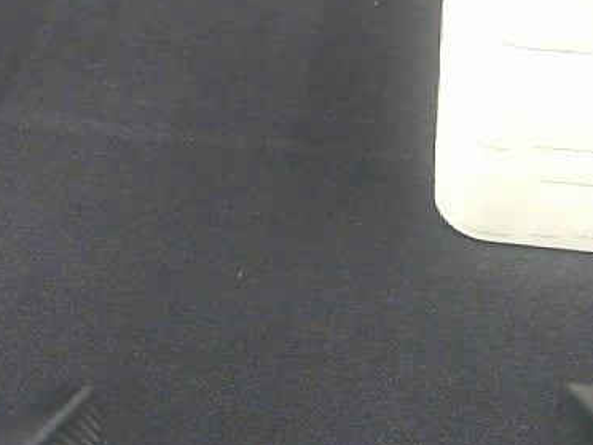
Checking: how far is the point at (43, 334) from my camera right now? No need to be exact.

40 centimetres.

The point at (147, 334) is it farther from camera than the point at (298, 158)? Return a boolean.

False

How far back from the lens is the point at (502, 150)? No need to be exact.

35 centimetres.

Work out how far the point at (432, 120) is from the camera's viewpoint. No need to be exact.

50 centimetres.

